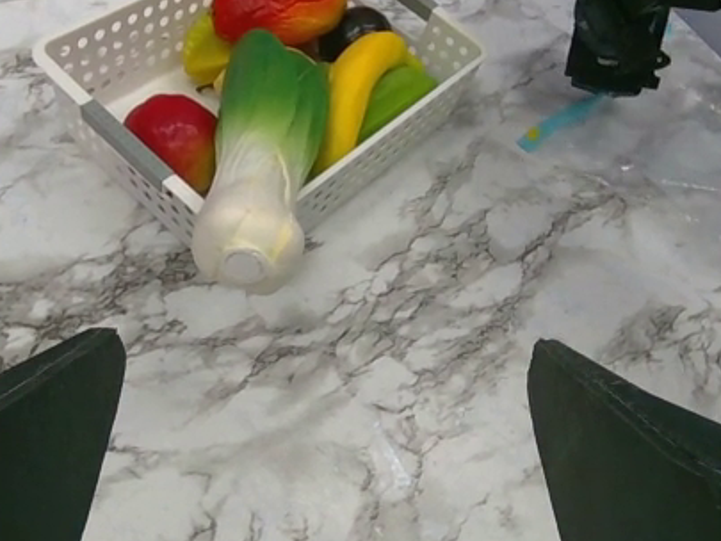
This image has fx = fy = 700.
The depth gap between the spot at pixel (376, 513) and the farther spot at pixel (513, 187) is 175 mm.
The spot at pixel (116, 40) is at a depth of 521 mm.
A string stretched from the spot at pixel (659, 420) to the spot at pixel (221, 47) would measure 517 mm.
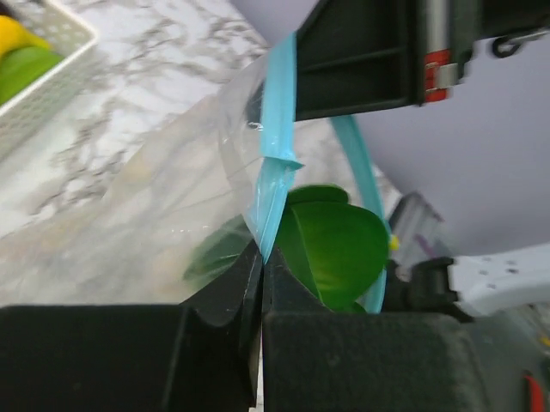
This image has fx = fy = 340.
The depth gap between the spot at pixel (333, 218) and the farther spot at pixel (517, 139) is 372 mm.
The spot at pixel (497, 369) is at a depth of 632 mm.
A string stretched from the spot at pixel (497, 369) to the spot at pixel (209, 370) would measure 772 mm.
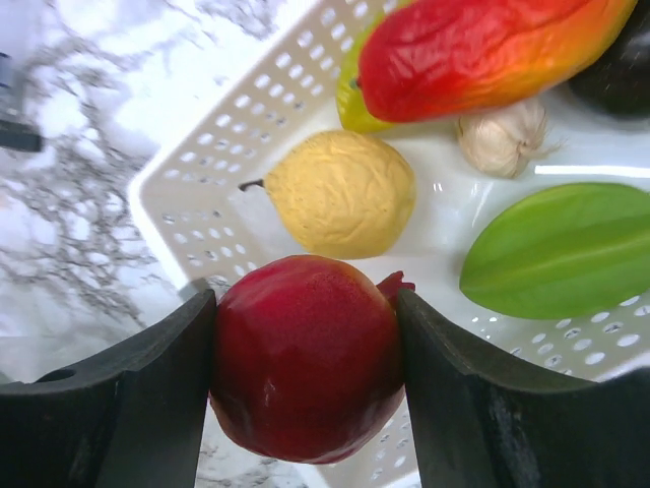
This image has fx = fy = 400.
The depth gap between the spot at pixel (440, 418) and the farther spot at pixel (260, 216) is 198 mm.
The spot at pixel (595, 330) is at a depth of 188 mm.
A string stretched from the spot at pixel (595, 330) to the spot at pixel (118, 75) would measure 370 mm.
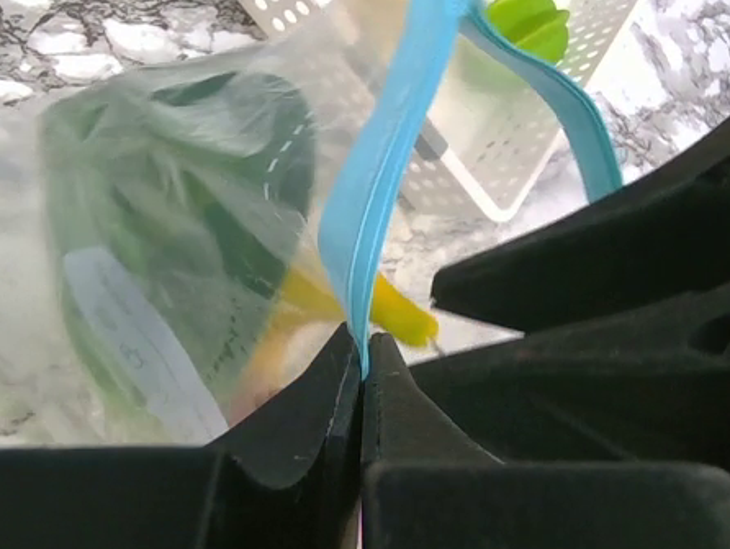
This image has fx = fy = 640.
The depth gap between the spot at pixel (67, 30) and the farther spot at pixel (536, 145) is 95 mm.
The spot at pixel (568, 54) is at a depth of 494 mm.
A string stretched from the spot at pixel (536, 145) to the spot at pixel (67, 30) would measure 287 mm.
